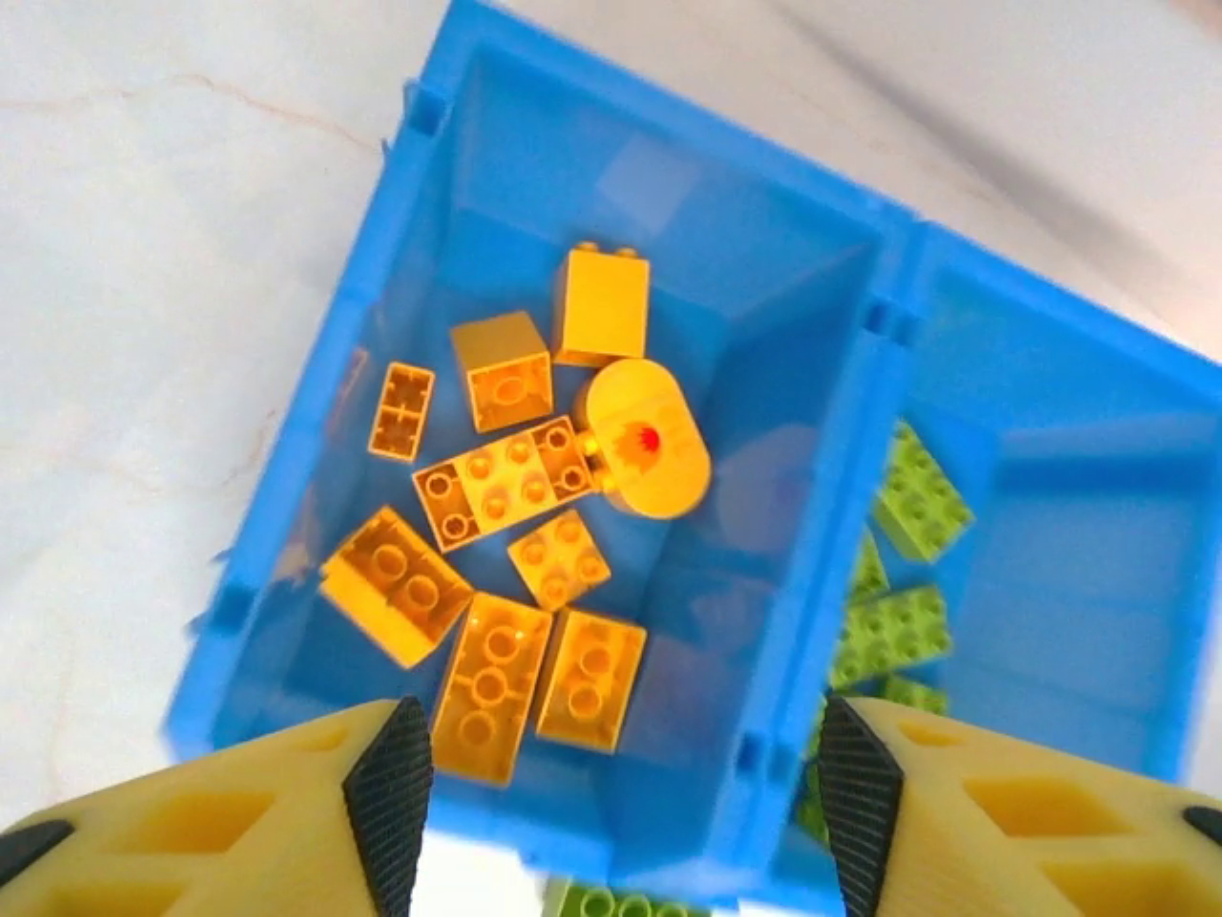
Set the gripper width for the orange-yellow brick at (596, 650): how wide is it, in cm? 3.4 cm
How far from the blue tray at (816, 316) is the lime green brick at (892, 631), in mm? 156 mm
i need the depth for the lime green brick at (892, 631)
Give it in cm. 33.6 cm
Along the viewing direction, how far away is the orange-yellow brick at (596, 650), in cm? 29.0 cm
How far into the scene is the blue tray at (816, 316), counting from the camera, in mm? 264 mm
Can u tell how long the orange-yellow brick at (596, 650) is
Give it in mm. 50 mm
